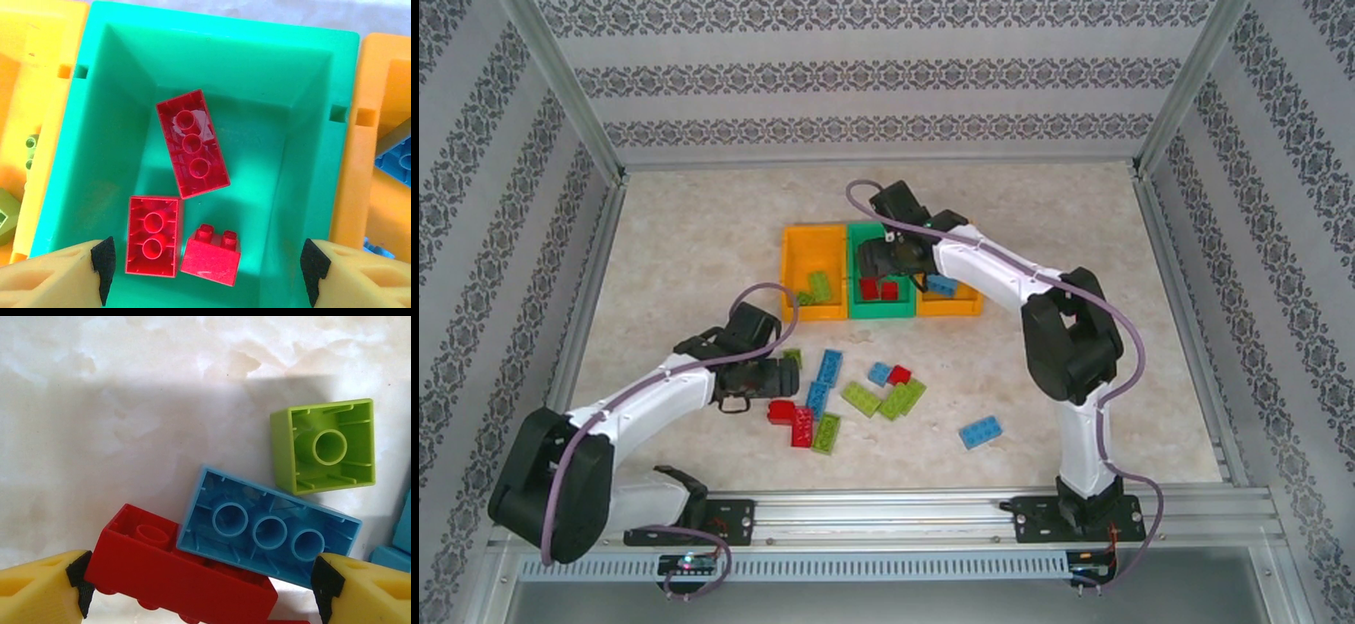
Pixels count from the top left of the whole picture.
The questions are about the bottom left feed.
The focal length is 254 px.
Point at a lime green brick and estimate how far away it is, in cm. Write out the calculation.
Position in the image: (324, 444)
Edge pixels: (320, 404), (329, 491)
Size in pixels = √((329 − 320)² + (491 − 404)²) = 87 px
Actual size ≈ 3.2 cm
Depth = focal length × actual size / size in pixels = 254 × 3.2 / 87 = 9.3 cm
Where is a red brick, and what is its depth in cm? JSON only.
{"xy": [166, 569], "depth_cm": 8.0}
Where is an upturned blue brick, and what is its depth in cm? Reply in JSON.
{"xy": [269, 530], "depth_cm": 10.0}
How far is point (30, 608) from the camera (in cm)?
6.1
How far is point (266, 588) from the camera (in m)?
0.09
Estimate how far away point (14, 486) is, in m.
0.11
